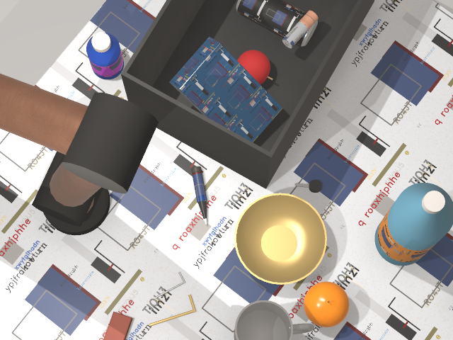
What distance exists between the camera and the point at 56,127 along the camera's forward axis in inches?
54.86

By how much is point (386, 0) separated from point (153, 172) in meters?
0.500

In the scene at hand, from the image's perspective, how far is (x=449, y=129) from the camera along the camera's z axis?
1.994m

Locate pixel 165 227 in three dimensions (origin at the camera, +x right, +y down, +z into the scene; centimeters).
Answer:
(-10.0, 9.4, 195.4)

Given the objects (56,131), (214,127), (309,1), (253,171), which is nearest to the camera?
(56,131)

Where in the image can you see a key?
[311,185]

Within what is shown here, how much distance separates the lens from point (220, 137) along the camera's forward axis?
5.934 ft

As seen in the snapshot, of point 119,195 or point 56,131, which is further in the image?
point 119,195

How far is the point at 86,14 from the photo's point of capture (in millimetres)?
2838

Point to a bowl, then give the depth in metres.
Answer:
(280,239), 1.946 metres

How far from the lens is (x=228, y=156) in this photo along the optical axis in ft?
6.233

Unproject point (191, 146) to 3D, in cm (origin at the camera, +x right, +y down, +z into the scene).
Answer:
(-5.9, -3.8, 198.2)

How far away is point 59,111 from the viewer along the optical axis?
4.586 ft

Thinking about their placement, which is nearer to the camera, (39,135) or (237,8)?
(39,135)

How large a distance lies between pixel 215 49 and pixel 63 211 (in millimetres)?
345

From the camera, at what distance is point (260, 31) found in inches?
79.88

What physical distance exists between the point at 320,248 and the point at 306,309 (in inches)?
4.07

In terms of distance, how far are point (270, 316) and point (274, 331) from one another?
2.4 centimetres

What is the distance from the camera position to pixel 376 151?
6.512 feet
